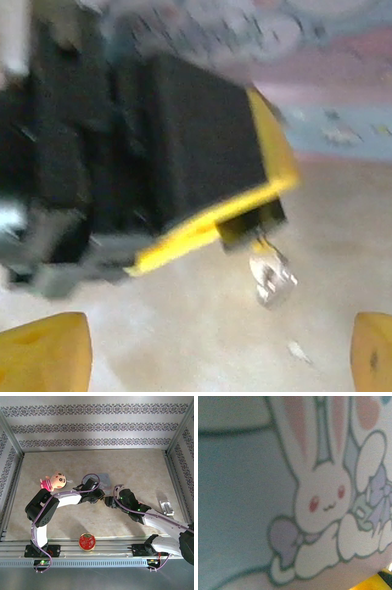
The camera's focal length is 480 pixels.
**Question:** How far is the small silvery key located at (270, 275) from where the fingertips are?
[A] 12.6 centimeters
[B] 22.5 centimeters
**Answer:** A

